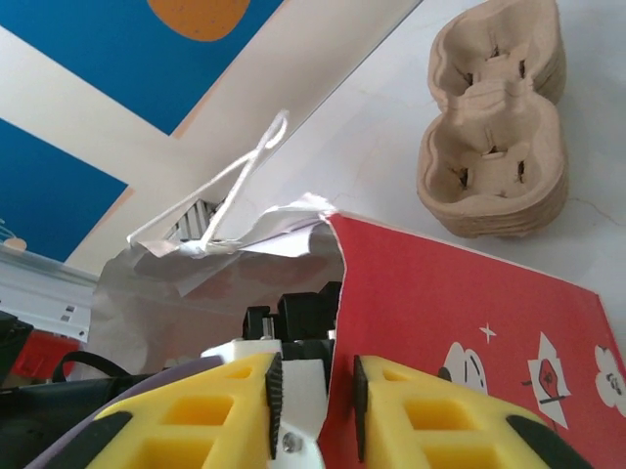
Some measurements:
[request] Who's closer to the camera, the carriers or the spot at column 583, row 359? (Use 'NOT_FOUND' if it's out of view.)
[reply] The spot at column 583, row 359
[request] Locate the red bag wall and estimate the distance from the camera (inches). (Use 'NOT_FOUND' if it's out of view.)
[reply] column 460, row 313, 5.6 in
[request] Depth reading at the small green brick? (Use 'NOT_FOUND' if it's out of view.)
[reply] NOT_FOUND
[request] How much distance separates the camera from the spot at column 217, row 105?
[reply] 26.2 in
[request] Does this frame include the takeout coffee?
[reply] No
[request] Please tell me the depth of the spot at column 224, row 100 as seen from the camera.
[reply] 26.1 in
